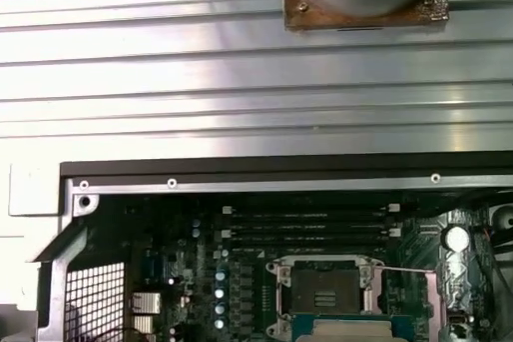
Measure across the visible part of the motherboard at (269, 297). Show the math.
Physical size ≈ 30.5 cm
Edges: (131, 297), (492, 297)
Apparent size = 492 − 131 = 361 px
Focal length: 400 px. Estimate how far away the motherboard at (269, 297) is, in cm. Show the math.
Depth = focal length × physical size ÷ apparent size = 400 × 30.5 ÷ 361 = 33.8 cm
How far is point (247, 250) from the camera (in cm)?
35.1
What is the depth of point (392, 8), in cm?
36.9
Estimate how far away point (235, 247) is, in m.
0.351
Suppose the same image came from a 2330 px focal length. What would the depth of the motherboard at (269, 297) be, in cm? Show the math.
Depth = focal length × physical size ÷ apparent size = 2330 × 30.5 ÷ 361 = 196.9 cm
